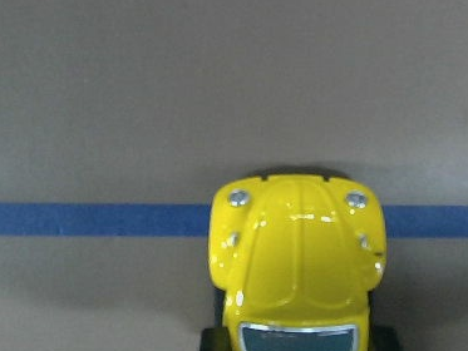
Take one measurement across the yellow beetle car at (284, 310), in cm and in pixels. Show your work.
Actual size ≈ 3.7 cm
Edges: (223, 310), (368, 310)
Size in pixels = 368 - 223 = 145 px
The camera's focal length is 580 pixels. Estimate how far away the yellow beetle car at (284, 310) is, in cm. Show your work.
Depth = focal length · actual size / size in pixels = 580 · 3.7 / 145 = 14.8 cm
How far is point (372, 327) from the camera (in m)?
0.16
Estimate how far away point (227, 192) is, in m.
0.16
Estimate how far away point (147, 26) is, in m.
0.17
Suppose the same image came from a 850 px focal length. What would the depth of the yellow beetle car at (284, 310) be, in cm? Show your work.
Depth = focal length · actual size / size in pixels = 850 · 3.7 / 145 = 21.7 cm
